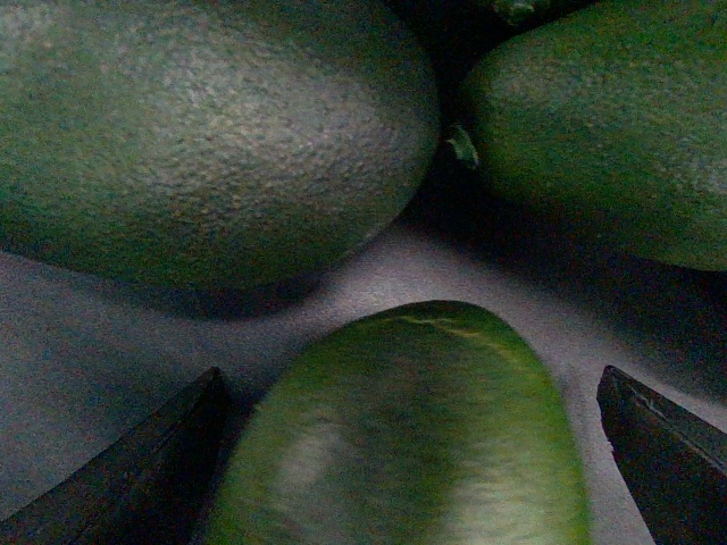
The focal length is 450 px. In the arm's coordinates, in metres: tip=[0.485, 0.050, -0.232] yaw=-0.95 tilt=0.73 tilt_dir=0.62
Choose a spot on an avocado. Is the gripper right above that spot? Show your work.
Avocado: pixel (398, 421)
Where the gripper would land: (399, 379)
Offset right in the picture ≈ -0.003 m
Offset up in the picture ≈ -0.005 m
Picture right, in the arm's axes = (cos(yaw), sin(yaw)) = (cos(-0.95), sin(-0.95)) = (0.582, -0.813)
Picture up, in the arm's axes = (-sin(yaw), cos(yaw)) = (0.813, 0.582)
Move = offset right * picture right + offset up * picture up = -0.003 * (0.582, -0.813) + (-0.005) * (0.813, 0.582) = (-0.006, 0.000) m
Goal = tip + move = (0.485, 0.050) + (-0.006, 0.000) = (0.479, 0.050) m
Length of the move = sqrt((-0.006)^2 + 0.000^2) = 0.006 m
Lined up (within 0.02 m)? 0.006 < 0.02, so yes
